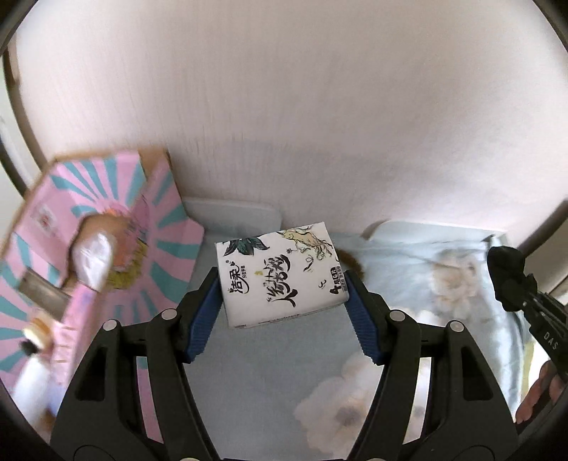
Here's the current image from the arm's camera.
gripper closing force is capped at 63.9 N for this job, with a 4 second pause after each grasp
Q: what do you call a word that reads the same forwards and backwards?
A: a palindrome
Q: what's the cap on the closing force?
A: 63.9 N
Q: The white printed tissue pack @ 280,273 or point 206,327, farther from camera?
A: The white printed tissue pack @ 280,273 is deeper.
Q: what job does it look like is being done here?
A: picking up or moving a small packet
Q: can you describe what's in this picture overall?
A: a black gripper is holding a small white packet with plant drawings and dark decorative lettering over a grey-blue surface with pale flower shapes. on the left there's an open pink and teal striped box with some small items inside. a pale, plain curved surface fills the top, and part of another dark gripper and some fingers show at the right edge.
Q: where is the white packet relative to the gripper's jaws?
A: it's between the two black jaws, near their tips.
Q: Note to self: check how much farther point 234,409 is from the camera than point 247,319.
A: 0.10 metres behind.
